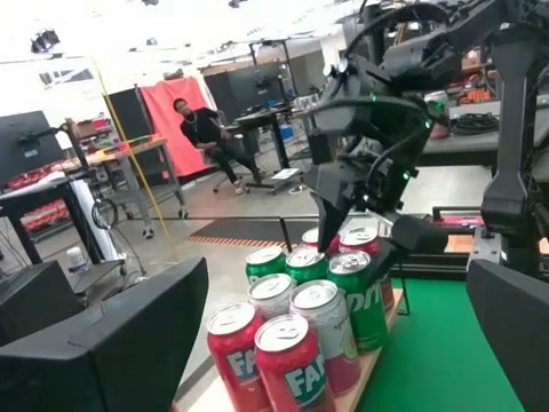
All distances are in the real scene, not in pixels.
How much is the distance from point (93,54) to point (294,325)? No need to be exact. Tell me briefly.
approx 5.9 metres

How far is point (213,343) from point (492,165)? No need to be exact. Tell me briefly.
Around 0.8 metres, point to point.

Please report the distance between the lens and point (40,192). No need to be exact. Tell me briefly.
Roughly 2.9 metres from the viewpoint.

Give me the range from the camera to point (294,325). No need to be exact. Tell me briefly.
Somewhere near 0.4 metres.

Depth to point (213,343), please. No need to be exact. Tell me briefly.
I'd estimate 0.4 metres.

